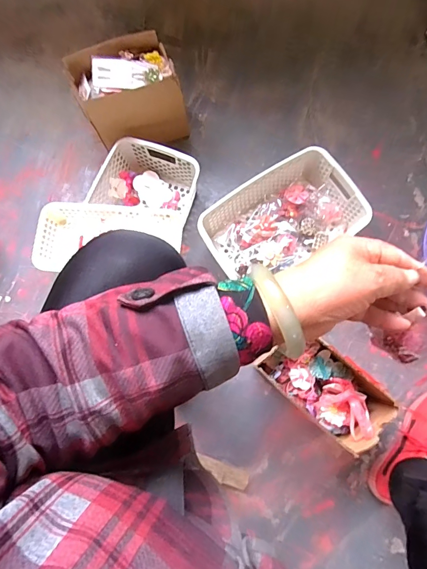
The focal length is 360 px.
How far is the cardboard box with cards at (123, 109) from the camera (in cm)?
75.7
